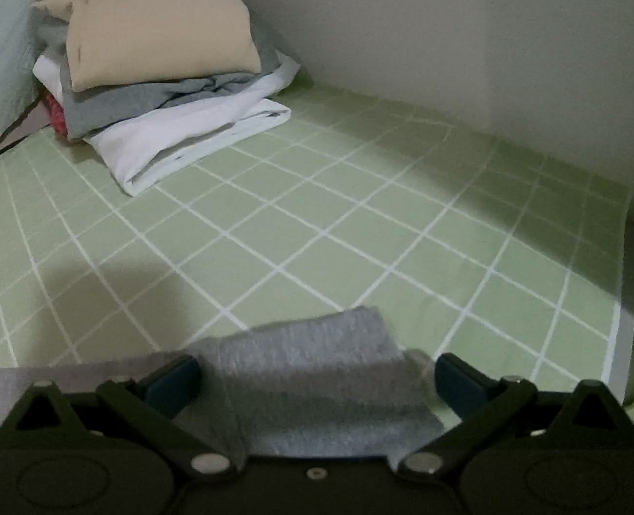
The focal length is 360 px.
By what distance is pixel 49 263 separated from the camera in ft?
0.66

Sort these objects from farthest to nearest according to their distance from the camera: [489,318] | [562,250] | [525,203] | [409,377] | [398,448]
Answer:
[525,203] > [562,250] > [489,318] > [409,377] > [398,448]

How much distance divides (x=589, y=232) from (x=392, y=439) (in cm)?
21.4

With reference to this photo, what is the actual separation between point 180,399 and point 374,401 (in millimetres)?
72

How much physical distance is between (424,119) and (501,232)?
168 mm

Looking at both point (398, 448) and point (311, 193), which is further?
point (311, 193)

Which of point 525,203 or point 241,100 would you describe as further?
point 241,100

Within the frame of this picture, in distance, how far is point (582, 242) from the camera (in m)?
0.21

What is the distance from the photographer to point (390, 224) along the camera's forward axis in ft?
0.71

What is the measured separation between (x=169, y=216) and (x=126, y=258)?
0.142ft

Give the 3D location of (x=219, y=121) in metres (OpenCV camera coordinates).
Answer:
(-0.079, -0.111, 0.279)

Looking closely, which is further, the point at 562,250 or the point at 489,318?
the point at 562,250

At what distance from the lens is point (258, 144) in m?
0.29

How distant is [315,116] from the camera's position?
33.4 centimetres

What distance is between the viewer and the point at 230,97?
0.30 metres

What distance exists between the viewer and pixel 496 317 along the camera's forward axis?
16.7 cm

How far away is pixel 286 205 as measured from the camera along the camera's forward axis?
0.764 feet

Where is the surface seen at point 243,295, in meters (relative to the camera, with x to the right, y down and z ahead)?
(-0.037, 0.019, 0.180)

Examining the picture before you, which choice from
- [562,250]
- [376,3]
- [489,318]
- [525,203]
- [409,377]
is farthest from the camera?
[376,3]

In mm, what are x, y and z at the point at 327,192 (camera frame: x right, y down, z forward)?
(7, -43, 242)

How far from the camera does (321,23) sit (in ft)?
1.14

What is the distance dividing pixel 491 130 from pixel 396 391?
278mm

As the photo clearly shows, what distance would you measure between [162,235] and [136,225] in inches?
1.03
